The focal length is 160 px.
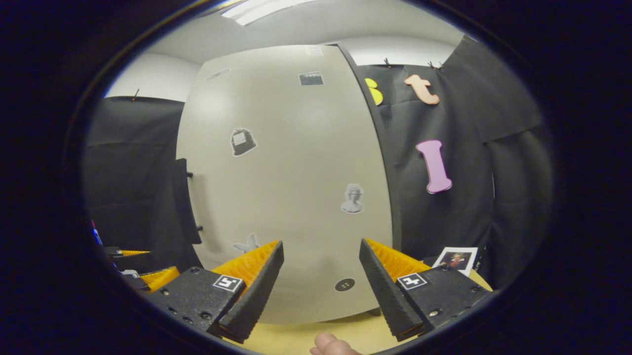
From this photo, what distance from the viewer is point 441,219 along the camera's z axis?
2.088 ft

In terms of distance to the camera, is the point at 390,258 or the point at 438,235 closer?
the point at 390,258

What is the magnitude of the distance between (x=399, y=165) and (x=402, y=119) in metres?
0.283

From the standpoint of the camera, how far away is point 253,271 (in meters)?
0.094

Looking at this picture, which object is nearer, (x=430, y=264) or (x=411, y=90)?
(x=430, y=264)

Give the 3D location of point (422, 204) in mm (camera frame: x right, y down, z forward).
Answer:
(540, 68, 664)

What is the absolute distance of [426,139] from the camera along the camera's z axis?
0.633 meters

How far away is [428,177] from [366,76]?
72.9cm

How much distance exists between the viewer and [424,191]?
2.159ft

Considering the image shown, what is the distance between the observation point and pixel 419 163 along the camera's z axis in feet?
2.154

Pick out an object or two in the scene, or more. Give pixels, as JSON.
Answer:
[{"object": "door", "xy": [286, 172]}, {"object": "handle", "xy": [182, 202]}, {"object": "books", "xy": [456, 259]}]

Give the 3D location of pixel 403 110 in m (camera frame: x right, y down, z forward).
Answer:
(0.479, -0.490, 0.651)

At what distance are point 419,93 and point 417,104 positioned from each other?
9.8 cm

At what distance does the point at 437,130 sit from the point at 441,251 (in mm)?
751

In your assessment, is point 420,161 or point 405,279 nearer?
point 405,279

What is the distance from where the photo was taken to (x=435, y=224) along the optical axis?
648 millimetres

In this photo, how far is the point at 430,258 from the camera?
0.526 meters

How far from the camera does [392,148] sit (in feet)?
2.269
